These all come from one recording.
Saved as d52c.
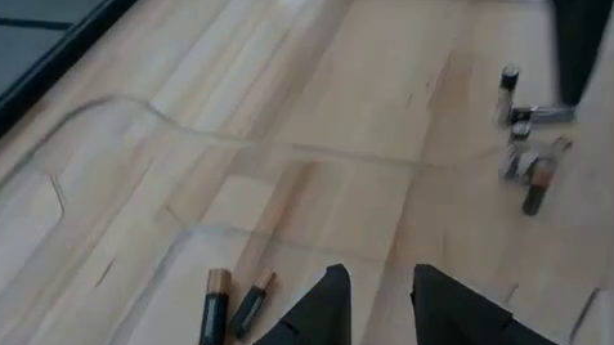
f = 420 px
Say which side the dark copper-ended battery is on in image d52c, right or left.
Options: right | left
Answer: left
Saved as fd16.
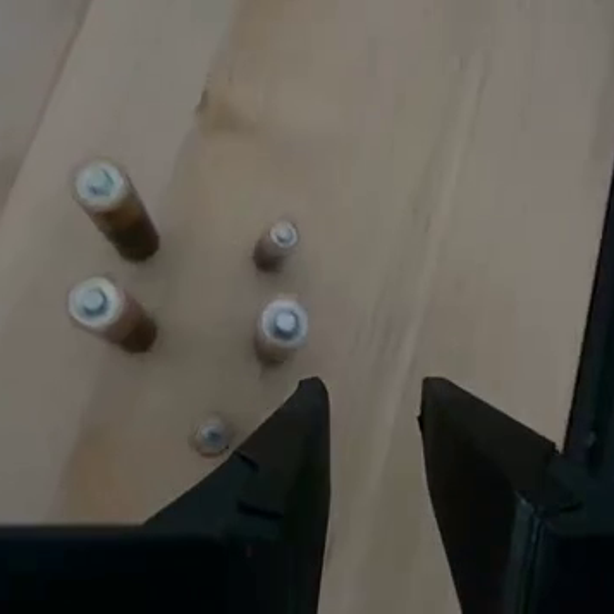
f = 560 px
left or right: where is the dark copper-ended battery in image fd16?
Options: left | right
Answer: left
